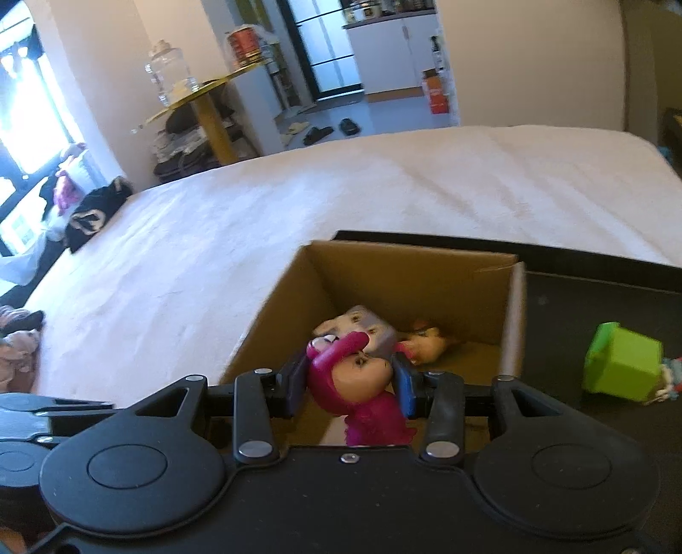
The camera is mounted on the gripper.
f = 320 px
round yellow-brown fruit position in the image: not in the image
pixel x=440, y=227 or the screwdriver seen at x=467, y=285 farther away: can't see any screwdriver
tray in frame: yes
